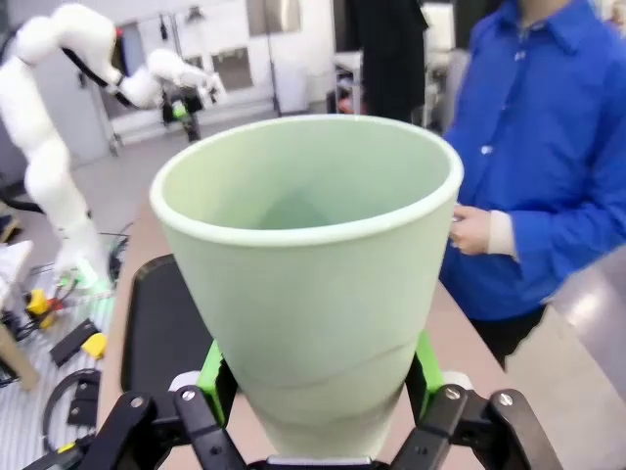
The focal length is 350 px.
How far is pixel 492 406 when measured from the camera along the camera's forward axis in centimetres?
8.8

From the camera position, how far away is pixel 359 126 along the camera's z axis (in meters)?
0.11

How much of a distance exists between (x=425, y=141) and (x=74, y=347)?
0.88m

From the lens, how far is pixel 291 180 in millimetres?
129

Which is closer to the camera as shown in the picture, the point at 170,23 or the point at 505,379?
the point at 505,379

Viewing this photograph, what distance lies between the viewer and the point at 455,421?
0.09 metres

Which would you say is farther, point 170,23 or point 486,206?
point 170,23

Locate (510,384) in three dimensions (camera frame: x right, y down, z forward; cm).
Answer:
(27.4, 19.5, 41.9)

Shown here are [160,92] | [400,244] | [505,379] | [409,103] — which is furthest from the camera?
[409,103]

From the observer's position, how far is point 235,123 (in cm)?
383.0

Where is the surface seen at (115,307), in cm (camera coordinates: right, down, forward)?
(-37.6, 11.9, 59.4)

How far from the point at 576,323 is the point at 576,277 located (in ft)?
1.22

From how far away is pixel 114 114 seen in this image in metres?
3.52

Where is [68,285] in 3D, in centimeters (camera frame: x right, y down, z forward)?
(-65.7, 10.9, 79.0)

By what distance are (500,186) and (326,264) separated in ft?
1.95

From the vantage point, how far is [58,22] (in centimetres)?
53.4

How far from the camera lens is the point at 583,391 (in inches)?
45.62

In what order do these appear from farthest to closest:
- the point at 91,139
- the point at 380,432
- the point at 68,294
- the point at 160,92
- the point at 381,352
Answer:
1. the point at 91,139
2. the point at 160,92
3. the point at 68,294
4. the point at 380,432
5. the point at 381,352

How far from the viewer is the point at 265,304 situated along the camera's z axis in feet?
0.23

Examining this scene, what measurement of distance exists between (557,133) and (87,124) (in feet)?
14.59

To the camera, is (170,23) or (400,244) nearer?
(400,244)

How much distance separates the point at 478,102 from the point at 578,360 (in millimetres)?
1421

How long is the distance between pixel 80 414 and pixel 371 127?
0.76m
